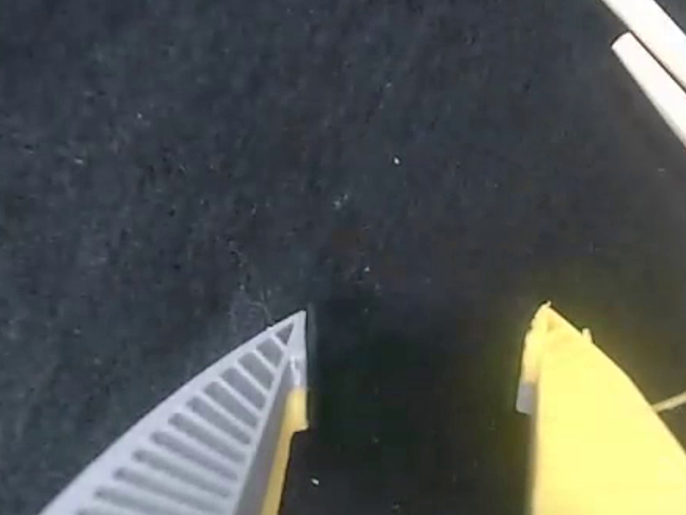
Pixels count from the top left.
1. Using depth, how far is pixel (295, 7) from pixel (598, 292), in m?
0.081 m
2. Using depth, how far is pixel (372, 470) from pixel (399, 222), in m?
0.050 m
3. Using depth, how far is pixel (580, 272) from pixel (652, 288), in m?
0.016 m
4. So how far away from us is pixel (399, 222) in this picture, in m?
0.137 m
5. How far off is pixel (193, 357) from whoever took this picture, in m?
0.139 m
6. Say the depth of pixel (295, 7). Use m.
0.132 m
